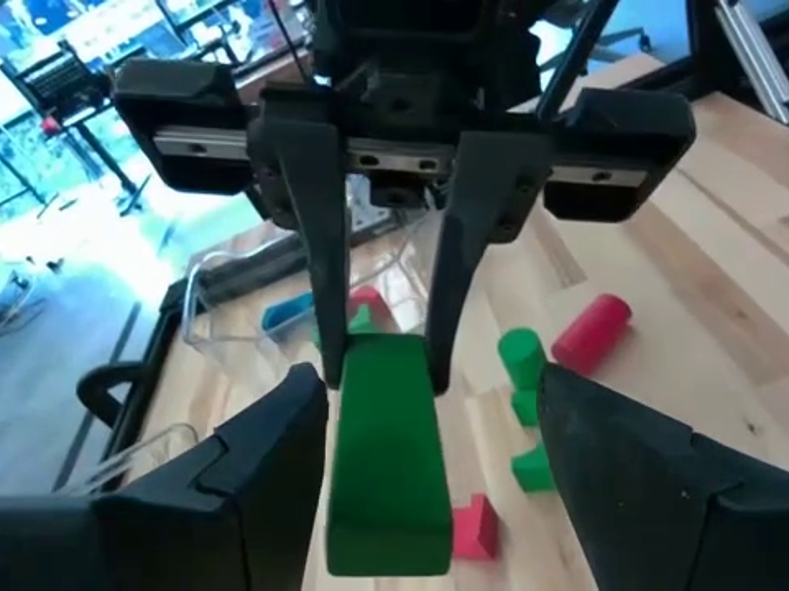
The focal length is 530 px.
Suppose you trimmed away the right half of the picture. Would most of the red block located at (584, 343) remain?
No.
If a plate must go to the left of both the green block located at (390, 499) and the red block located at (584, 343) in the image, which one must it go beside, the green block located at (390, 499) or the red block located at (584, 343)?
The green block.
